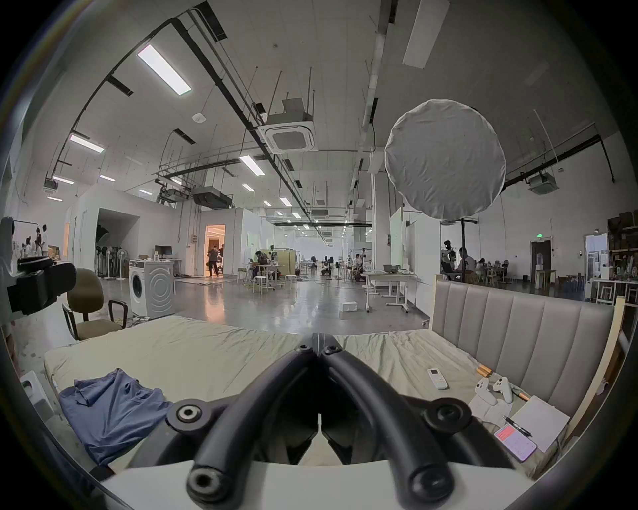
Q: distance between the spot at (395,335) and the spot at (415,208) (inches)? 36.4
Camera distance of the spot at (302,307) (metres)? 3.749
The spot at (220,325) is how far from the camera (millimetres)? 1157
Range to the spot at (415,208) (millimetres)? 1279
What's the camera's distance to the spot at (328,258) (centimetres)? 773.4
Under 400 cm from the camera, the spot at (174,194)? No
